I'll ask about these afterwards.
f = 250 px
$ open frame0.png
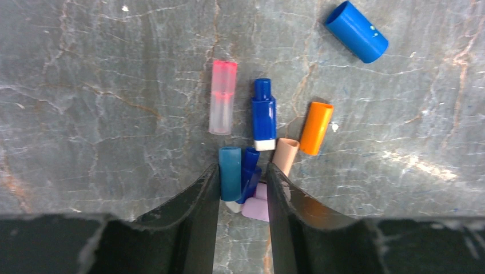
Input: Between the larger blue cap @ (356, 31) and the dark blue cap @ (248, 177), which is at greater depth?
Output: The dark blue cap
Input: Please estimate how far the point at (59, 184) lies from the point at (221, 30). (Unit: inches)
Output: About 5.3 inches
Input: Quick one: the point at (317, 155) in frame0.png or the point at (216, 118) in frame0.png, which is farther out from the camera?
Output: The point at (317, 155) in frame0.png
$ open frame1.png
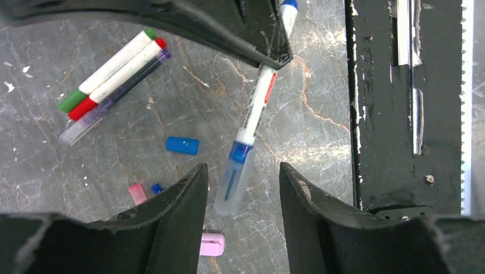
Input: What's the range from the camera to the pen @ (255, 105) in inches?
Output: About 5.5 inches
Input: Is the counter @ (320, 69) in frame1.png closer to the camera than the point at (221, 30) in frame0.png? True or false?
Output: False
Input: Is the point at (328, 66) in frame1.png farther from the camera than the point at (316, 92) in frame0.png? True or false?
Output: True
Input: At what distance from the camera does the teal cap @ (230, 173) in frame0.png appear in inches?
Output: About 5.6 inches
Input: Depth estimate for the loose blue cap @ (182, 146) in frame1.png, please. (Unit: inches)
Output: About 9.8 inches
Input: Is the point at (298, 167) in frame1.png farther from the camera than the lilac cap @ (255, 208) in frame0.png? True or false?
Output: True
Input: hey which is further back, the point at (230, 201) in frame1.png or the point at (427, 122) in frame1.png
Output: The point at (427, 122) in frame1.png
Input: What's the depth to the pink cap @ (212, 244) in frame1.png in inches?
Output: About 10.2 inches
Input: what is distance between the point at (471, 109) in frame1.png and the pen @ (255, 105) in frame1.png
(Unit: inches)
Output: About 10.6 inches
